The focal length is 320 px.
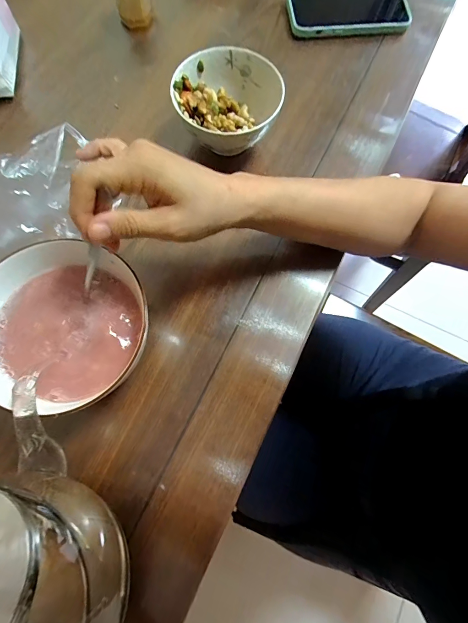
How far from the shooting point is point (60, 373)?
26.3 cm

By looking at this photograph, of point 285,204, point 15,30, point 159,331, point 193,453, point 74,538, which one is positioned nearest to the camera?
point 74,538

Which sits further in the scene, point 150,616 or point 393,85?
point 393,85

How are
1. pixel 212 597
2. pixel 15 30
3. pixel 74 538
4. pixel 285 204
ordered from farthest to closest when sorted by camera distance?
pixel 212 597 → pixel 15 30 → pixel 285 204 → pixel 74 538

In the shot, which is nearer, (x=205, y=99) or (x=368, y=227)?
(x=368, y=227)

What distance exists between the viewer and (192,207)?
213 millimetres

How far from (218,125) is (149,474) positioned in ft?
1.16

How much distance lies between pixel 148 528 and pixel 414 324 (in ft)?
3.85

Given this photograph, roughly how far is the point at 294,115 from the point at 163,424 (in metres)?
0.39

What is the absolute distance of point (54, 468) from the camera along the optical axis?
24.0cm

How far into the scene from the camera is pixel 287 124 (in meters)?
0.39

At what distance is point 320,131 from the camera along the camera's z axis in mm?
395

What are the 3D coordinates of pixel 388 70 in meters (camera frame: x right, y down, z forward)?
(0.203, -0.317, 0.423)

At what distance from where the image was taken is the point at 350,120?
0.40 metres

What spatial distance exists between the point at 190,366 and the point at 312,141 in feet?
1.00

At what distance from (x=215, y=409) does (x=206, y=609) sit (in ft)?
3.03

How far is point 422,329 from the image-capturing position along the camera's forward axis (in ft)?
3.87

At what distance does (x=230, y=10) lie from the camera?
449 mm

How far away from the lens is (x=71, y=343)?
10.55 inches

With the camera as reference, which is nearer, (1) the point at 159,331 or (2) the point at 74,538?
(2) the point at 74,538

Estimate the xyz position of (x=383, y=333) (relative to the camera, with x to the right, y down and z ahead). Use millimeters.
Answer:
(258, 38, 555)

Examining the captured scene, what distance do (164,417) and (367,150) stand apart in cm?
37.9

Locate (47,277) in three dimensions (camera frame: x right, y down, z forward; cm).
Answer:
(-16.5, -3.0, 28.6)
